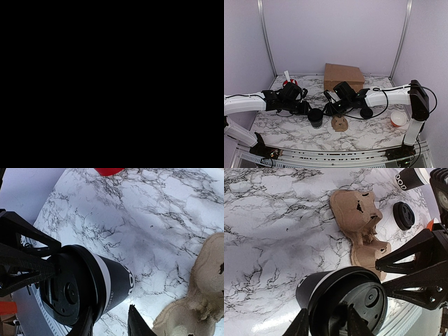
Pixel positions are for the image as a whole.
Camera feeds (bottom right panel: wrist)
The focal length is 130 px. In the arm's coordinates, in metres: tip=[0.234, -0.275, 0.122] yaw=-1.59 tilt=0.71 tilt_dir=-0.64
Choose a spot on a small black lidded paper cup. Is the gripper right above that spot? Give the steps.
Small black lidded paper cup: at (355, 291)
Going straight down, the gripper lands at: (327, 313)
Gap right in the image ≈ 0.019 m
Gap up in the image ≈ 0.018 m
Image right, in the arm's axes = (cos(yaw), sin(yaw)) = (cos(-1.59), sin(-1.59)) = (-0.019, -1.000)
Image up, in the arm's axes = (-sin(yaw), cos(yaw)) = (1.000, -0.019)
Move = gap right × image right + gap up × image up = 0.019 × (-0.019, -1.000) + 0.018 × (1.000, -0.019) = (0.018, -0.019) m
New position = tip + move = (0.234, -0.275) + (0.018, -0.019) = (0.252, -0.294) m
Distance to move = √(0.018² + (-0.019)²) = 0.026 m
Lined up (within 0.02 m)? 0.026 ≥ 0.02, so no
